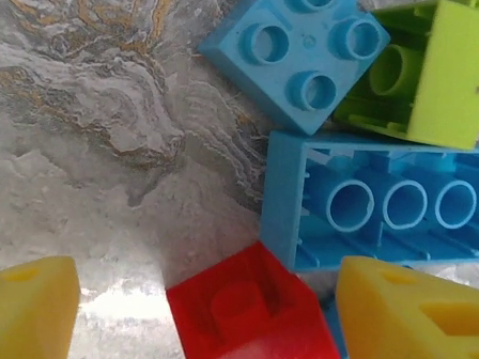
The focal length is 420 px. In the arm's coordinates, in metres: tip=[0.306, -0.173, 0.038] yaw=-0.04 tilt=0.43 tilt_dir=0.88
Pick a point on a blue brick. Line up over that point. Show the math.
Blue brick: pixel (388, 203)
Where the gripper would land: (183, 240)
Gap right in the image ≈ 0.051 m
Gap up in the image ≈ 0.012 m
Image right, in the arm's axes = (cos(yaw), sin(yaw)) = (cos(-0.04), sin(-0.04)) = (0.999, -0.040)
Image up, in the arm's axes = (-sin(yaw), cos(yaw)) = (0.040, 0.999)
Move = gap right · image right + gap up · image up = 0.051 · (0.999, -0.040) + 0.012 · (0.040, 0.999) = (0.051, 0.010) m
Target = tip + move = (0.306, -0.173) + (0.051, 0.010) = (0.357, -0.163) m
Distance to move = √(0.051² + 0.010²) = 0.052 m
Lined up already (within 0.02 m)? 0.052 ≥ 0.02, so no
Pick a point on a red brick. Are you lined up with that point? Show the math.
Red brick: pixel (245, 318)
Where the gripper would land: (183, 240)
Gap right in the image ≈ 0.008 m
Gap up in the image ≈ -0.009 m
Image right, in the arm's axes = (cos(yaw), sin(yaw)) = (cos(-0.04), sin(-0.04)) = (0.999, -0.040)
Image up, in the arm's axes = (-sin(yaw), cos(yaw)) = (0.040, 0.999)
Move = gap right · image right + gap up · image up = 0.008 · (0.999, -0.040) + (-0.009) · (0.040, 0.999) = (0.008, -0.009) m
Target = tip + move = (0.306, -0.173) + (0.008, -0.009) = (0.314, -0.182) m
Distance to move = √(0.008² + (-0.009)²) = 0.012 m
Lined up (within 0.02 m)? 0.012 < 0.02, so yes
